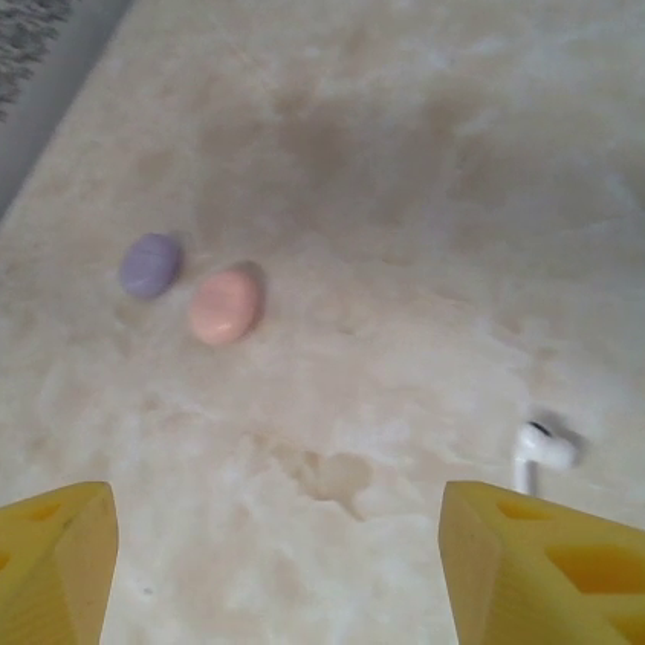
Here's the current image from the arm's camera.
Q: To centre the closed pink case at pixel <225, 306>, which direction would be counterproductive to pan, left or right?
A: right
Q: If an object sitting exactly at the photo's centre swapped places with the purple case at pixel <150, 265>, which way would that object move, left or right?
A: left
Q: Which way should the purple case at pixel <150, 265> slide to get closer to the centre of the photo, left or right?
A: right
